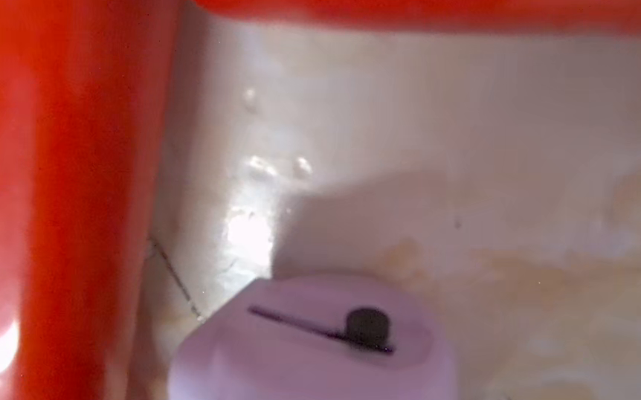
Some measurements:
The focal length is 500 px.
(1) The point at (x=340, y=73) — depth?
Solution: 0.075m
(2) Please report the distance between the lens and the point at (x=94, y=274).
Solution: 0.073m
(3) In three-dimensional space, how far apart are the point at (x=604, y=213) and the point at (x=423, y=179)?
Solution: 0.027m
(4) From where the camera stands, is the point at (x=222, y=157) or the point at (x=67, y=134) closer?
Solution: the point at (x=67, y=134)
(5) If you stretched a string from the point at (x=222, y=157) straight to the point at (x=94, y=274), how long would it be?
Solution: 0.026m
